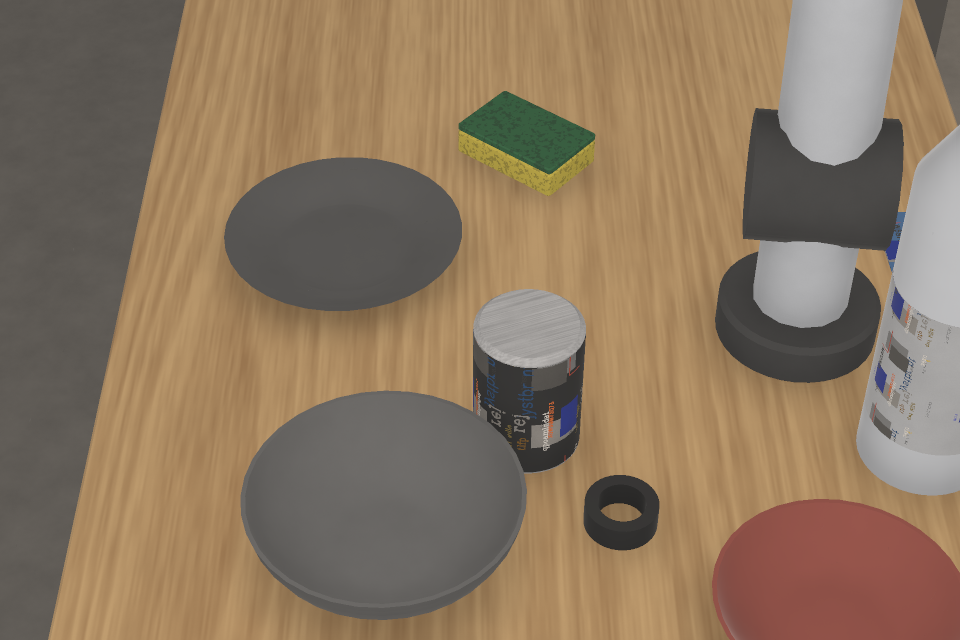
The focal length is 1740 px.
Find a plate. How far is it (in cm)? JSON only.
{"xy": [343, 234], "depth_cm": 136.4}
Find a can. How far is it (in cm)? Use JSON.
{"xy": [531, 374], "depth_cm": 111.6}
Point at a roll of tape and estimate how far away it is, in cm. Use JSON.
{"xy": [615, 529], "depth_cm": 112.6}
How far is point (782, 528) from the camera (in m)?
1.119
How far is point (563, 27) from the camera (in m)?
1.583
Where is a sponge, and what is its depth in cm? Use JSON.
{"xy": [526, 142], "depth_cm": 141.0}
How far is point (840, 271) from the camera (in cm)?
121.3
